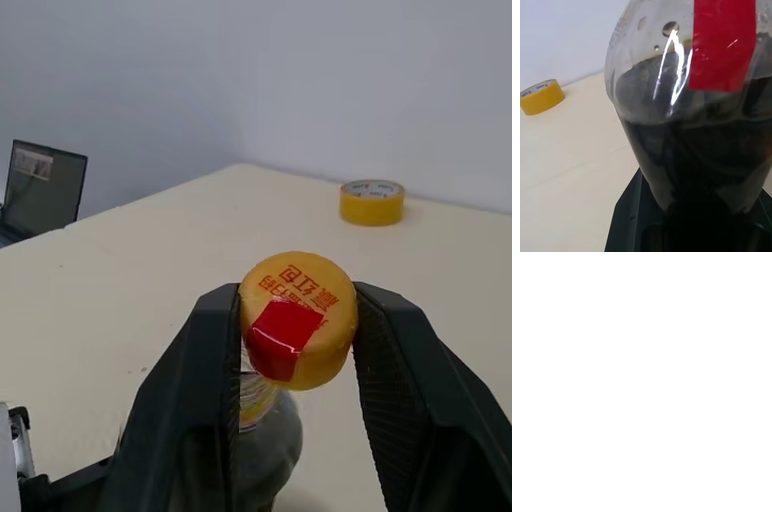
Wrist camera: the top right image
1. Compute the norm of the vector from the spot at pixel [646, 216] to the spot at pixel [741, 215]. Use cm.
2.7 centimetres
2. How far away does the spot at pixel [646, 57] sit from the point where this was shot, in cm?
6.7 centimetres
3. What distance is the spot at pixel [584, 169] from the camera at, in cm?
26.9 centimetres
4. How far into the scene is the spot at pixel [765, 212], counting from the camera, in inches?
2.5 inches
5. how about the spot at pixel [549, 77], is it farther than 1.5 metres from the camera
nope
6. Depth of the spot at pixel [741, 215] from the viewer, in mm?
62 millimetres
